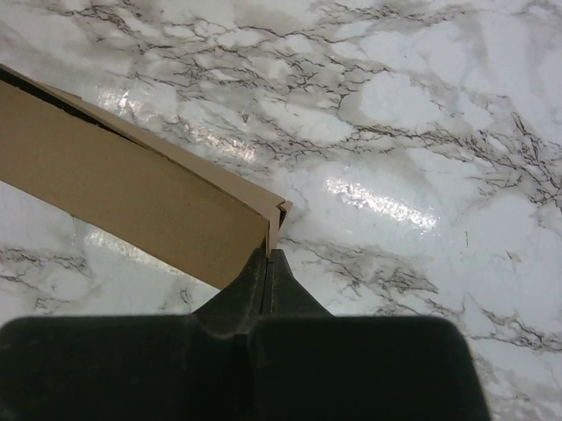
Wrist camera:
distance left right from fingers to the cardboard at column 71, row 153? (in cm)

left: 10.0

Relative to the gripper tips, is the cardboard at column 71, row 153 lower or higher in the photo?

higher

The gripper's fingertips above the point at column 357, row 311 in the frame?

yes

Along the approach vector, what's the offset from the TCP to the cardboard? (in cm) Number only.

5.3

